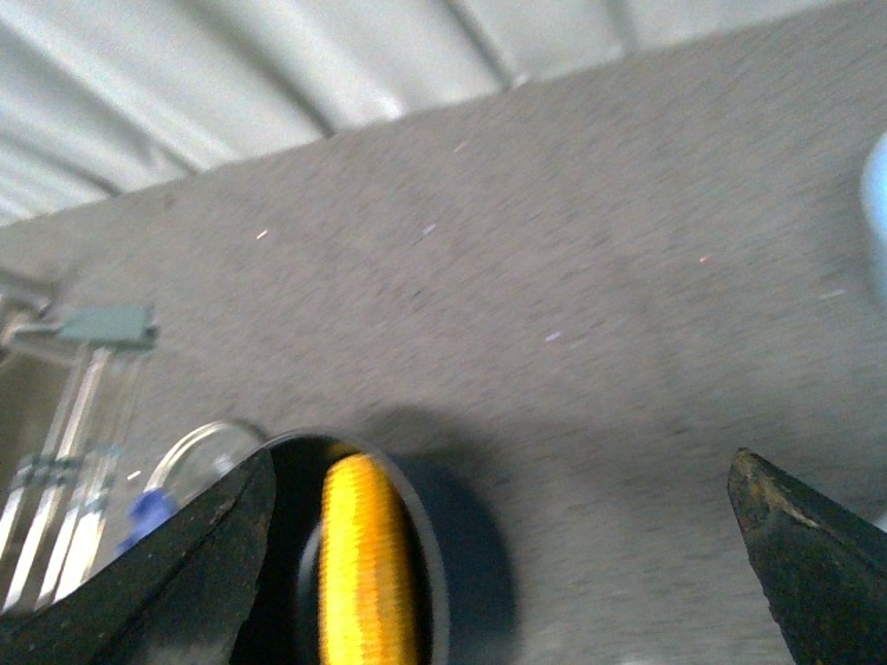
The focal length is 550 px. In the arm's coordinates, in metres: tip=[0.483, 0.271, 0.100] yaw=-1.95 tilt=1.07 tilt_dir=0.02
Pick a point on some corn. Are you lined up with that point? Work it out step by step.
Corn: pixel (367, 617)
Going straight down, the gripper lands at: (704, 535)
Gap right in the picture ~ -0.141 m
Gap up in the picture ~ -0.036 m
Picture right, in the arm's axes = (cos(yaw), sin(yaw)) = (cos(-1.95), sin(-1.95)) = (-0.370, -0.929)
Picture up, in the arm's axes = (-sin(yaw), cos(yaw)) = (0.929, -0.370)
Move = gap right * picture right + gap up * picture up = -0.141 * (-0.370, -0.929) + (-0.036) * (0.929, -0.370) = (0.019, 0.144) m
Target = tip + move = (0.483, 0.271) + (0.019, 0.144) = (0.502, 0.415) m
Distance to move = sqrt(0.019**2 + 0.144**2) = 0.145 m
Lined up (within 0.02 m)? 0.145 >= 0.02, so no
